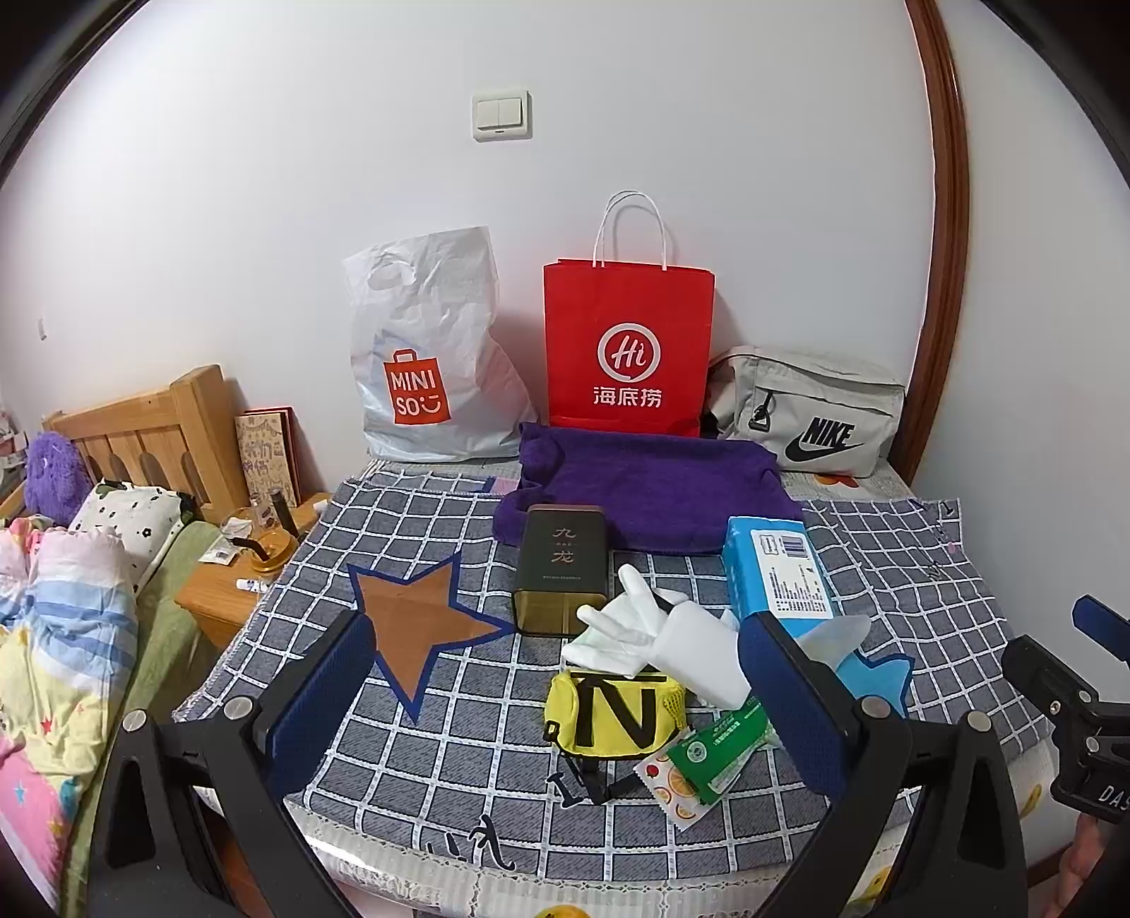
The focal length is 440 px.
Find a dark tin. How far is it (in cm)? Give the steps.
Position in the image: (562, 565)
Opposite edges: (517, 570), (610, 573)
Span in the image = sqrt((610 - 517)**2 + (573 - 570)**2) = 93 px
Actual span ~ 7.8 cm
Distance from the camera = focal length * actual span / span in the image = 440 * 7.8 / 93 = 36.9 cm
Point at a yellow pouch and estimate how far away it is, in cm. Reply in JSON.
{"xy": [615, 714], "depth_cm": 29.3}
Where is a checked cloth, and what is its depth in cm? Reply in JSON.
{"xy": [453, 763], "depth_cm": 27.0}
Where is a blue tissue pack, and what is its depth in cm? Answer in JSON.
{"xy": [777, 573], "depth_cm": 35.4}
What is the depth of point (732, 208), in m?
0.528
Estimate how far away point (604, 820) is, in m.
0.235
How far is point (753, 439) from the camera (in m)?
0.593
